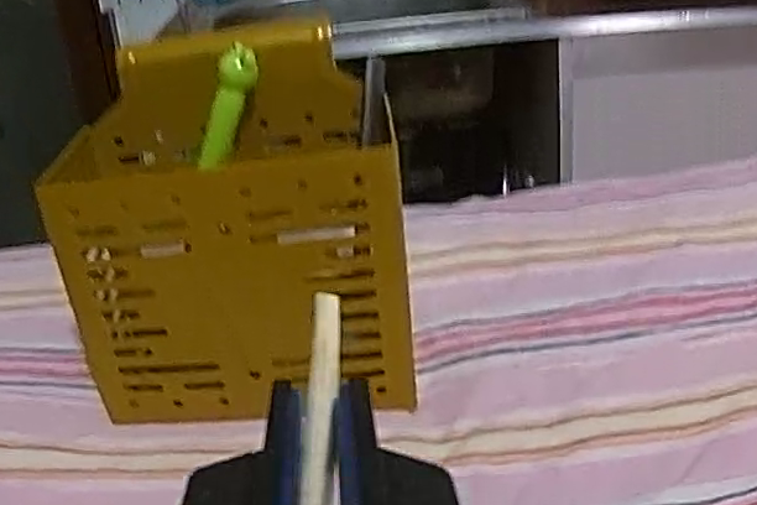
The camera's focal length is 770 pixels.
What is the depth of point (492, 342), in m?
0.375
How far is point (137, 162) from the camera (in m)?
0.380
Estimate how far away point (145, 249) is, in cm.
31.9
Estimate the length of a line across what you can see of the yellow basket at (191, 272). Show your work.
Physical size ~ 18.3 cm
Opposite edges: (207, 35), (235, 417)
Size in pixels = sqrt((235 - 207)**2 + (417 - 35)**2) = 383 px
